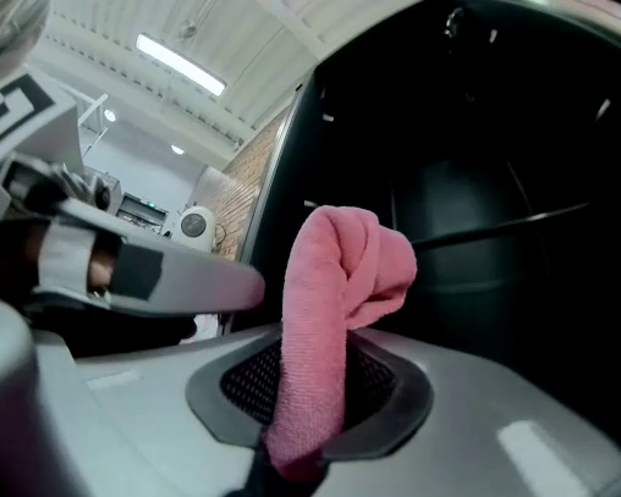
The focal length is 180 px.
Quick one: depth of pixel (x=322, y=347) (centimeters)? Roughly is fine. 7 centimeters.
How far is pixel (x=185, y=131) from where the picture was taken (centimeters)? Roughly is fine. 212 centimeters.
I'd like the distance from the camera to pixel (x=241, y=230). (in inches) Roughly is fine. 47 inches.
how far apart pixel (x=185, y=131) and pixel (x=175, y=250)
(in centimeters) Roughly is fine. 324 centimeters.
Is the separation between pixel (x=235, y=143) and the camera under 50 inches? No.
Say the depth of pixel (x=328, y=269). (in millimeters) 87 millimeters.
